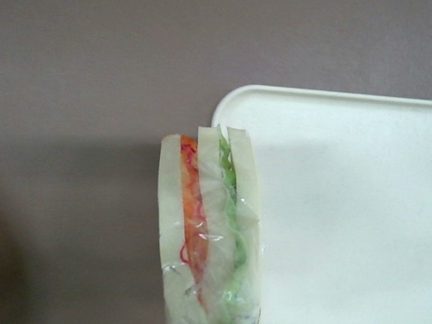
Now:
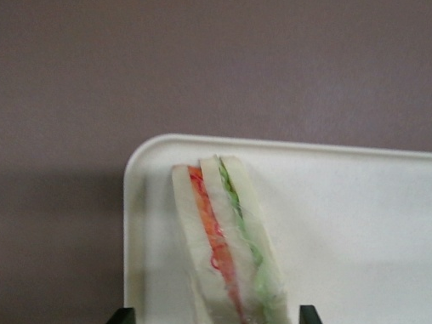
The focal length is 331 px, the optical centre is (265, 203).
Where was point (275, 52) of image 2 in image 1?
[348, 10]
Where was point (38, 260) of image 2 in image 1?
[140, 192]
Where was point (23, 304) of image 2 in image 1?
[128, 227]
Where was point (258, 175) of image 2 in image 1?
[327, 124]
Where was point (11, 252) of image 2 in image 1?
[120, 184]
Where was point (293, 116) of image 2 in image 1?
[361, 70]
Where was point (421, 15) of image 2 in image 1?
out of view
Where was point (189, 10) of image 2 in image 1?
out of view
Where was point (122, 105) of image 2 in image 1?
[212, 59]
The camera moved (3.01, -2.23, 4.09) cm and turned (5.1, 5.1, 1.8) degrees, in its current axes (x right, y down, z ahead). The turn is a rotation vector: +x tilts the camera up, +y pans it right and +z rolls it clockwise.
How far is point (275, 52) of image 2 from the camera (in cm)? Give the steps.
In image 1: (348, 10)
Lens distortion: small
Without the rotation = (348, 10) rotated by (-5.1, -5.1, -1.8) degrees = (309, 49)
Disparity in x = 309 - 275 = 34 px
Pixels from centre = 309 - 265 = 44 px
Depth = (focal length × move right - pixels from centre × move ahead) / disparity = (331 × 3.01 - 44 × 4.09) / 34 = (996.31 - 179.96) / 34 = 816.35 / 34 = 24.0 cm
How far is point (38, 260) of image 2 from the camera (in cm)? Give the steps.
In image 1: (140, 192)
Lens distortion: small
Without the rotation = (140, 192) rotated by (-5.1, -5.1, -1.8) degrees = (105, 226)
Disparity in x = 105 - 38 = 67 px
Pixels from centre = 105 - 265 = -160 px
Depth = (focal length × move right - pixels from centre × move ahead) / disparity = (331 × 3.01 - (-160) × 4.09) / 67 = (996.31 - (-654.4)) / 67 = 1650.71 / 67 = 24.6 cm
